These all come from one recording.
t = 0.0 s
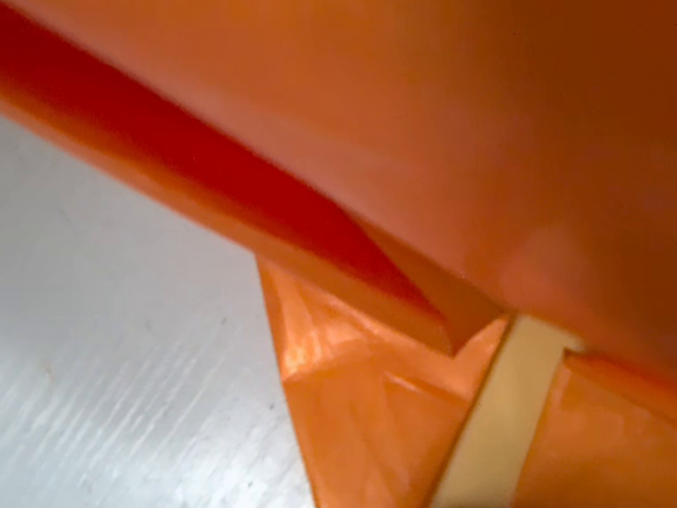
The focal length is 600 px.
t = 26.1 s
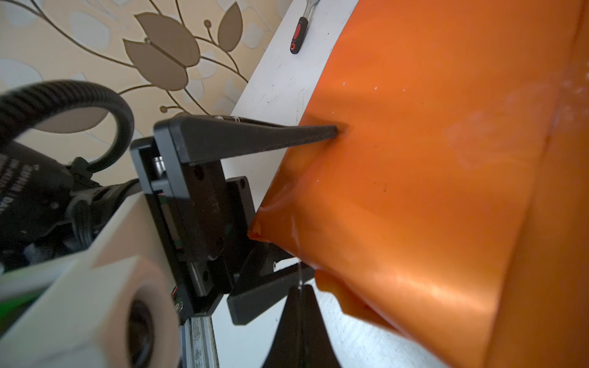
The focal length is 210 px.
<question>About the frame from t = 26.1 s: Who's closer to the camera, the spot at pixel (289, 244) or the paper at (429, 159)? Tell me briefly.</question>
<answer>That's the paper at (429, 159).</answer>
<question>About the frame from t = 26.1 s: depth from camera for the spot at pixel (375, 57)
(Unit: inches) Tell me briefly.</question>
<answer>Roughly 4.7 inches.</answer>
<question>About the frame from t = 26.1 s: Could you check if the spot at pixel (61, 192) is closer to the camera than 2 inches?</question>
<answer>no</answer>
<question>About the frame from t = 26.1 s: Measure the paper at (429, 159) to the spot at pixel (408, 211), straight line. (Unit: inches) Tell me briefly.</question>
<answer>It's about 0.8 inches.</answer>
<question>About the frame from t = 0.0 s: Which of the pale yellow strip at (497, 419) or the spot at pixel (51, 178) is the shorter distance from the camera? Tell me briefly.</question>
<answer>Closer: the pale yellow strip at (497, 419)</answer>
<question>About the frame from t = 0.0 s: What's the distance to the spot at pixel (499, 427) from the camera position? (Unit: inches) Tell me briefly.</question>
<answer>It's about 3.8 inches away.</answer>
